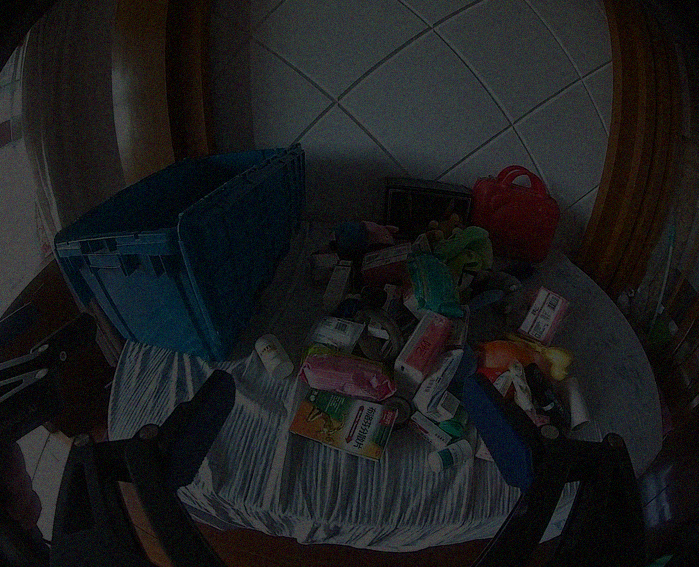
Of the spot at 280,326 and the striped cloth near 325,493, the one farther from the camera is the spot at 280,326.
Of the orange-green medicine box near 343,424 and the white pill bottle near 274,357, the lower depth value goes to the orange-green medicine box.
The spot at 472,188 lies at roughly 87.1 centimetres from the camera.
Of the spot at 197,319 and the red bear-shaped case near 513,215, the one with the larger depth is the red bear-shaped case near 513,215.
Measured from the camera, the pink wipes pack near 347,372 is 38.6 centimetres away.
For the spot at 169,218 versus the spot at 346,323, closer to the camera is the spot at 346,323.
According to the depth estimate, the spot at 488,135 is 75.4 centimetres from the camera.
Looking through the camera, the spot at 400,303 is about 52.7 centimetres away.
